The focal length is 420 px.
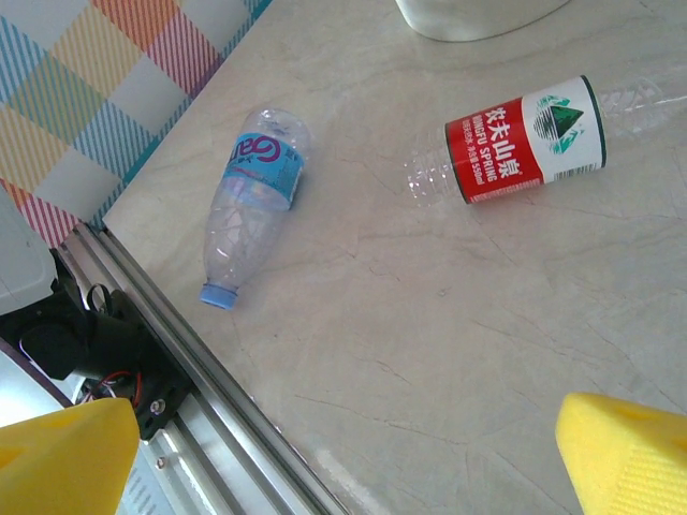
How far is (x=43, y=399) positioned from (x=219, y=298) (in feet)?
1.021

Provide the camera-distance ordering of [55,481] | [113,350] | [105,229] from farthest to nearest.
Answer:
1. [105,229]
2. [113,350]
3. [55,481]

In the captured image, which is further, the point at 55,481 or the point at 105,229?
the point at 105,229

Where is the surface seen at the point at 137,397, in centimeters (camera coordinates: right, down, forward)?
(-19.4, 13.4, 40.5)

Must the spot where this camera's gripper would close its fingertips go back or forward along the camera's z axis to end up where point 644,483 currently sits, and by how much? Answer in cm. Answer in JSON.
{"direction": "back", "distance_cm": 2.4}

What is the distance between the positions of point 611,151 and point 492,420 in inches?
8.11

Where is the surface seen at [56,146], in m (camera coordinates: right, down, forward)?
(-0.402, -0.160, 0.595)

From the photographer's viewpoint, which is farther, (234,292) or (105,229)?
(105,229)

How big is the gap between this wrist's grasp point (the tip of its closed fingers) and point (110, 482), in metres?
0.049

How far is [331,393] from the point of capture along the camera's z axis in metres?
0.325

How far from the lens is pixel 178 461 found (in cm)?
36.8

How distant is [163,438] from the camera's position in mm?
387

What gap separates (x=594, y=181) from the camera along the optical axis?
0.295 meters

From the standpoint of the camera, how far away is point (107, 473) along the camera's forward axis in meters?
0.083

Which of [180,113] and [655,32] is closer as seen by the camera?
[655,32]

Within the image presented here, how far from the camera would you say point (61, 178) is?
616mm

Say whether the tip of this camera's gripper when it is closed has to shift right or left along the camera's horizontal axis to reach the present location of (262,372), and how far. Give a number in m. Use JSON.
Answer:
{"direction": "left", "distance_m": 0.067}

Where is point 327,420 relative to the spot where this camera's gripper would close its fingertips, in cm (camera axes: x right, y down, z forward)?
(-0.9, 8.7, 22.5)

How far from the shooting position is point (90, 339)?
1.259 ft

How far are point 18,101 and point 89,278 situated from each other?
246mm

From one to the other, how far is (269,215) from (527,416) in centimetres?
26.5

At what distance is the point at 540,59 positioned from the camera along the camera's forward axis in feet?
1.186

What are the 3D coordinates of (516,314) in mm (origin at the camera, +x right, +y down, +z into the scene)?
(120, 38, 283)

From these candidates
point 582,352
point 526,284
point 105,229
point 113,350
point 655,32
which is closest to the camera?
point 582,352

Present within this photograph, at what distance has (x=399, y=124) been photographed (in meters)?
0.410

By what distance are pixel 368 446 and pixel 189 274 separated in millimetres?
281

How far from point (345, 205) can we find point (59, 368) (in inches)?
11.42
